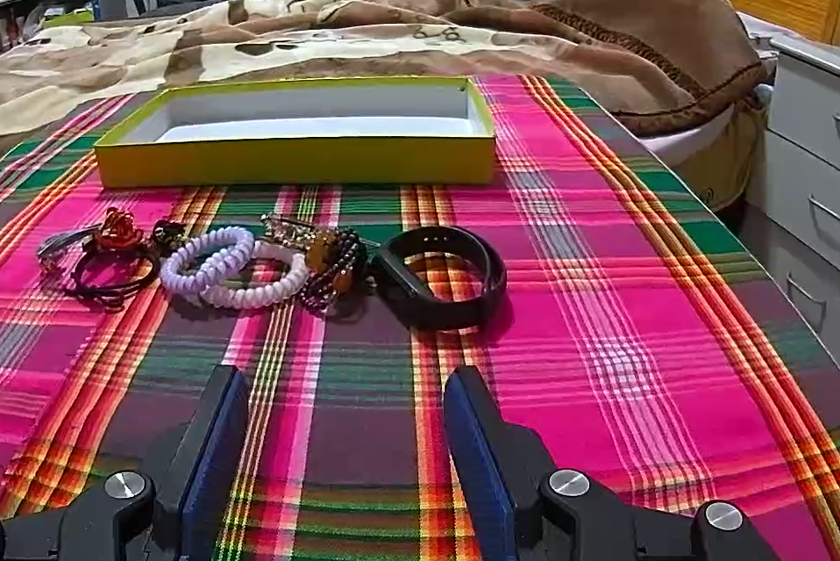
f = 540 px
(1) Does the yellow box at (x=177, y=145) appear to the left or to the right of the black wristband at (x=401, y=287) in the frame?
Solution: left
(2) I need to know whether the black wristband at (x=401, y=287) is narrow enough for fingers that open to 0.03 metres. Is it? (yes/no)
Solution: no
(3) Okay, so there's the yellow box at (x=177, y=145). Is the black wristband at (x=401, y=287) farther from the camera than that, or closer?
Solution: closer
(4) If the robot picked up the black wristband at (x=401, y=287) and carried it over to the yellow box at (x=177, y=145), would it move up or down in the image?
Solution: up
